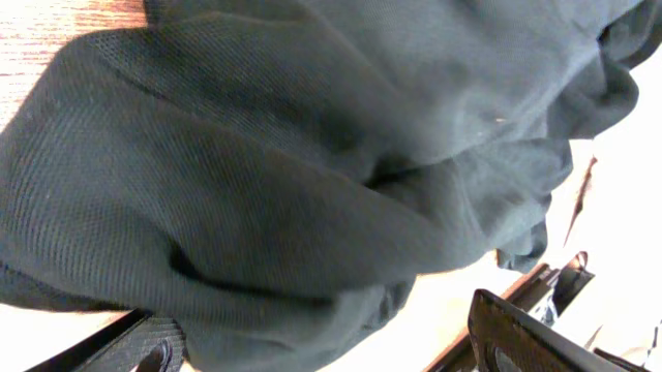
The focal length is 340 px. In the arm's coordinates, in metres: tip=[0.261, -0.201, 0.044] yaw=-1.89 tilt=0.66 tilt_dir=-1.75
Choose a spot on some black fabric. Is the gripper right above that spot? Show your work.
Black fabric: pixel (279, 154)
Spot straight below the gripper: (321, 299)
Offset right in the picture ≈ -0.006 m
Offset up in the picture ≈ 0.042 m
Picture right, in the arm's axes = (cos(yaw), sin(yaw)) = (cos(-1.89), sin(-1.89)) = (-0.314, -0.949)
Picture up, in the arm's axes = (-sin(yaw), cos(yaw)) = (0.949, -0.314)
Move = offset right × picture right + offset up × picture up = -0.006 × (-0.314, -0.949) + 0.042 × (0.949, -0.314) = (0.042, -0.007) m
New position = tip + move = (0.261, -0.201) + (0.042, -0.007) = (0.303, -0.208) m
Length of the move = √(0.042² + (-0.007)²) = 0.043 m
Lined up (within 0.02 m)? 0.043 ≥ 0.02, so no
